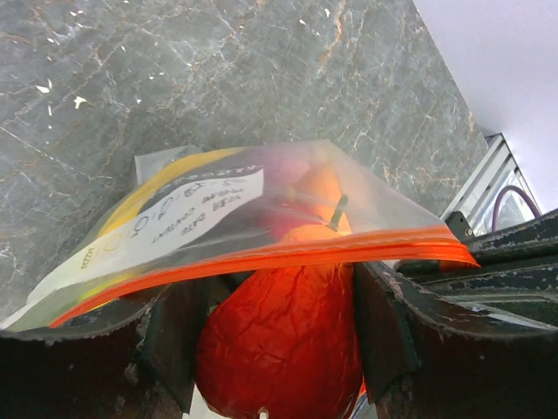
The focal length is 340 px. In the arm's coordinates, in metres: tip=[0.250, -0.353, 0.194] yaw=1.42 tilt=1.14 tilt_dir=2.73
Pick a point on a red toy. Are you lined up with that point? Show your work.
Red toy: pixel (279, 348)
Where the gripper would land if it went straight down: (278, 252)
Error right in the picture ≈ -0.020 m
Error up in the picture ≈ -0.031 m
Picture right, in the arm's axes = (cos(yaw), sin(yaw)) = (cos(1.42), sin(1.42)) = (0.150, 0.989)
Picture up, in the arm's axes = (-sin(yaw), cos(yaw)) = (-0.989, 0.150)
Move = error right * picture right + error up * picture up = -0.020 * (0.150, 0.989) + (-0.031) * (-0.989, 0.150) = (0.028, -0.024) m
Target = tip + move = (0.250, -0.353) + (0.028, -0.024) = (0.278, -0.377) m
Length of the move = sqrt(0.028^2 + (-0.024)^2) = 0.037 m
Lined up (within 0.02 m)? 0.037 >= 0.02, so no
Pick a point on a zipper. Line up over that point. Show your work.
Zipper: pixel (288, 255)
Where the gripper would land if it went straight down: (278, 252)
Error right in the picture ≈ -0.026 m (measured in the arm's xy plane; from this camera angle, the point appears right of the landing spot)
Error up in the picture ≈ -0.004 m
Picture right, in the arm's axes = (cos(yaw), sin(yaw)) = (cos(1.42), sin(1.42)) = (0.150, 0.989)
Picture up, in the arm's axes = (-sin(yaw), cos(yaw)) = (-0.989, 0.150)
Move = error right * picture right + error up * picture up = -0.026 * (0.150, 0.989) + (-0.004) * (-0.989, 0.150) = (0.000, -0.026) m
Target = tip + move = (0.250, -0.353) + (0.000, -0.026) = (0.250, -0.379) m
Length of the move = sqrt(0.000^2 + (-0.026)^2) = 0.026 m
Lined up before moving (within 0.02 m)? 0.026 >= 0.02, so no
